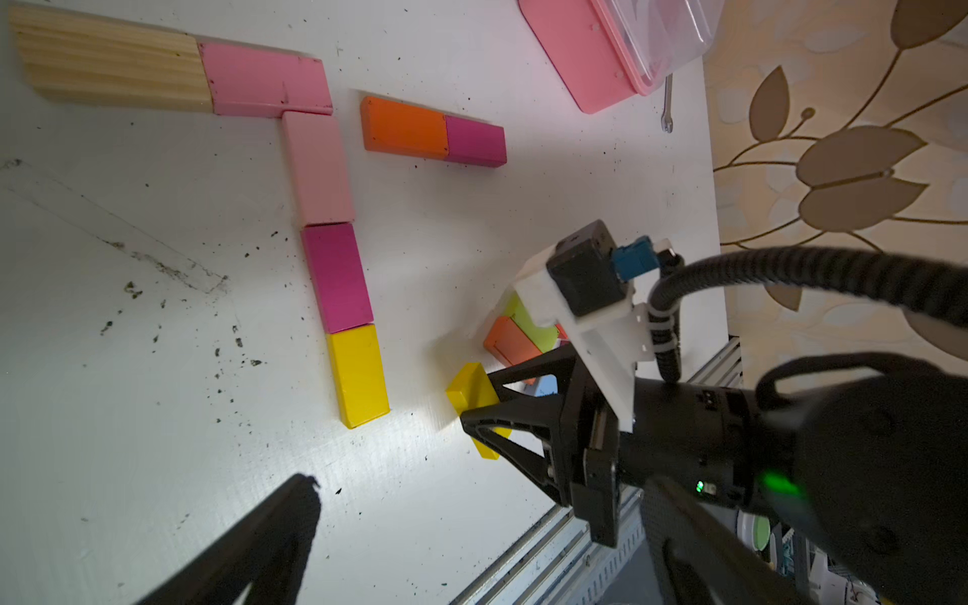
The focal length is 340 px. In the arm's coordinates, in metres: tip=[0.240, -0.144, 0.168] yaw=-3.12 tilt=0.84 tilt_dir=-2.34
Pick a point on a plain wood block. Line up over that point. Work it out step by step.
Plain wood block: pixel (110, 62)
Going straight down, the gripper lands at: (331, 404)
Error right in the picture ~ -0.103 m
Error up in the picture ~ 0.155 m
Picture right, in the arm's axes = (cos(yaw), sin(yaw)) = (cos(-3.12), sin(-3.12)) = (-1.000, -0.022)
Picture up, in the arm's axes = (-sin(yaw), cos(yaw)) = (0.022, -1.000)
Move = error right * picture right + error up * picture up = -0.103 * (-1.000, -0.022) + 0.155 * (0.022, -1.000) = (0.106, -0.153) m
New position = tip + move = (0.240, -0.144) + (0.106, -0.153) = (0.346, -0.297) m
Length of the move = sqrt(0.106**2 + (-0.153)**2) = 0.186 m
Lined up before the move (within 0.02 m)? 0.186 >= 0.02, so no
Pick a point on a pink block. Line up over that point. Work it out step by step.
Pink block: pixel (261, 78)
Going straight down, the gripper lands at: (331, 404)
Error right in the picture ~ -0.047 m
Error up in the picture ~ 0.172 m
Picture right, in the arm's axes = (cos(yaw), sin(yaw)) = (cos(-3.12), sin(-3.12)) = (-1.000, -0.022)
Picture up, in the arm's axes = (-sin(yaw), cos(yaw)) = (0.022, -1.000)
Move = error right * picture right + error up * picture up = -0.047 * (-1.000, -0.022) + 0.172 * (0.022, -1.000) = (0.051, -0.171) m
New position = tip + move = (0.240, -0.144) + (0.051, -0.171) = (0.291, -0.315) m
Length of the move = sqrt(0.051**2 + (-0.171)**2) = 0.178 m
Lined up before the move (within 0.02 m)? 0.178 >= 0.02, so no
